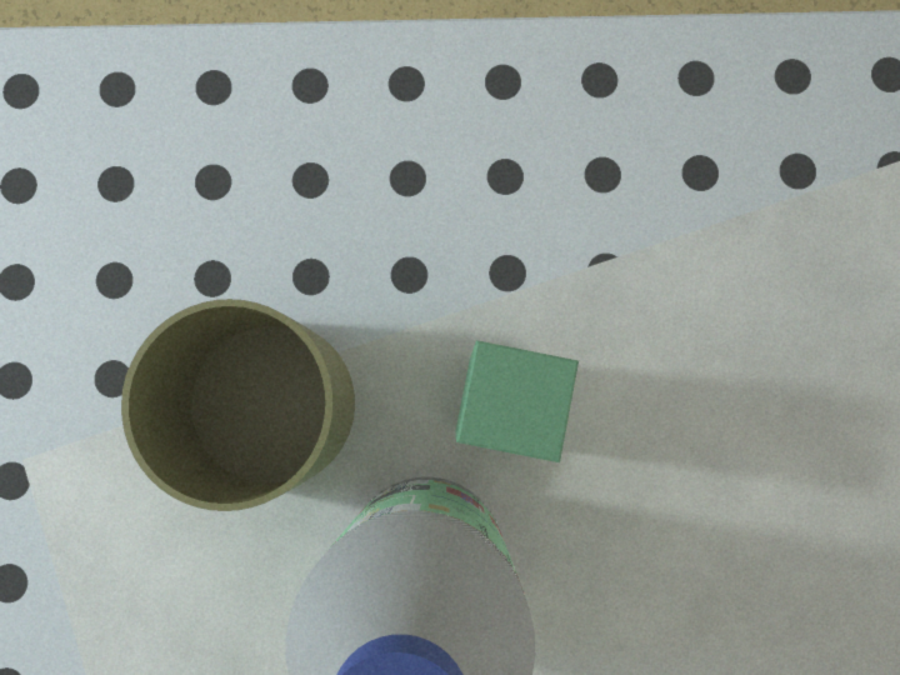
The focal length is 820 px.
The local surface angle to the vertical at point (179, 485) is 1 deg.
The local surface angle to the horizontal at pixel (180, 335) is 90 deg.
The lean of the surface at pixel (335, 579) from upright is 28 deg.
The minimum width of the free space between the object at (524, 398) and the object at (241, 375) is 4.3 centimeters.
